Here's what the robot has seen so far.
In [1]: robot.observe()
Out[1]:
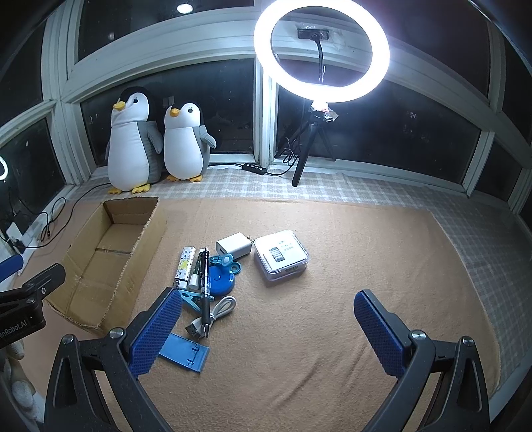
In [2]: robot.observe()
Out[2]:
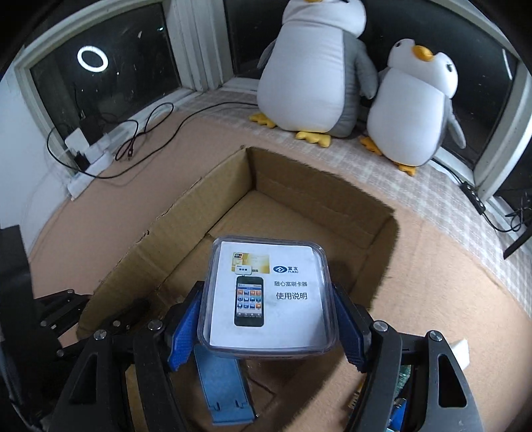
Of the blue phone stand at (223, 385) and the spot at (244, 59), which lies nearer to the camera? blue phone stand at (223, 385)
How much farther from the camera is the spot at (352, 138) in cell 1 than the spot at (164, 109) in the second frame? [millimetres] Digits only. 112
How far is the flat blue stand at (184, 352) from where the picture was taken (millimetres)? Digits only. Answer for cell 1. 211
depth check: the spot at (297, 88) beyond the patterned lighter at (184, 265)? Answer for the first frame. Yes
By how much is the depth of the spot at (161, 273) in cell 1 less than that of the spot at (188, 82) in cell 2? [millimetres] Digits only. 137
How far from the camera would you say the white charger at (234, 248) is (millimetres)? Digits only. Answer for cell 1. 311
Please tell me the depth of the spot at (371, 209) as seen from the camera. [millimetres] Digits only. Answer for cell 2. 160
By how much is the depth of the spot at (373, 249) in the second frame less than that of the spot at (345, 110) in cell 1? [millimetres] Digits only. 301
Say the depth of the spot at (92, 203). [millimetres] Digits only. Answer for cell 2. 273
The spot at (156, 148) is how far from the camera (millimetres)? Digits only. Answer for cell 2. 329
